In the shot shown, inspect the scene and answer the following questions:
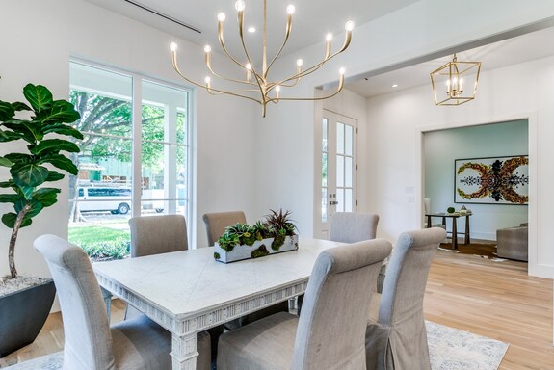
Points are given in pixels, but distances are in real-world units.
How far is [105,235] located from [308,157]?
2.54m

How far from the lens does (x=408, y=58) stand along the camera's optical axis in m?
3.19

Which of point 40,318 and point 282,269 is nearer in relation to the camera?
point 282,269

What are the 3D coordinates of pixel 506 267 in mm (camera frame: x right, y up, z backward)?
(3388, -1224, -4774)

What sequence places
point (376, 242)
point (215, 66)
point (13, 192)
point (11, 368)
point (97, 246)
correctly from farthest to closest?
point (215, 66) > point (97, 246) > point (13, 192) > point (11, 368) > point (376, 242)

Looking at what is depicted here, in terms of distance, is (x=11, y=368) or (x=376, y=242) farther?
(x=11, y=368)

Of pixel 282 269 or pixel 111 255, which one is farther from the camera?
pixel 111 255

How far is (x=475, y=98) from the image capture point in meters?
4.99

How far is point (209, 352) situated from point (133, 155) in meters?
2.63

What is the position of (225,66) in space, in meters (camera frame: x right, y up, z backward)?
(-0.71, 1.64, -4.39)

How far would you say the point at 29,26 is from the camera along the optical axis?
2767 mm

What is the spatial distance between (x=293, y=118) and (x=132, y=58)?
6.70 ft

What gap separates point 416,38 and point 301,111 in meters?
1.54

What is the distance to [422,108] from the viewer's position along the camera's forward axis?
216 inches

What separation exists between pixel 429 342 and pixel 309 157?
2387 mm

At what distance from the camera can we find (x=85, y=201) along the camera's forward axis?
313 centimetres

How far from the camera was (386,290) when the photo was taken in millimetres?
1626

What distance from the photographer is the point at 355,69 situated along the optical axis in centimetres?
358

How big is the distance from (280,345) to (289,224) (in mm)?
1004

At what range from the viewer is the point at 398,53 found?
10.7 feet

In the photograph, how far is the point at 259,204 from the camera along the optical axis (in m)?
4.66

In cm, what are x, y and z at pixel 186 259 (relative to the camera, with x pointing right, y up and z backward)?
(-58, -48, -200)

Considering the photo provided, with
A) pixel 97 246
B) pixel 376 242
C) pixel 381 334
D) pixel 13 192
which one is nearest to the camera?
pixel 376 242
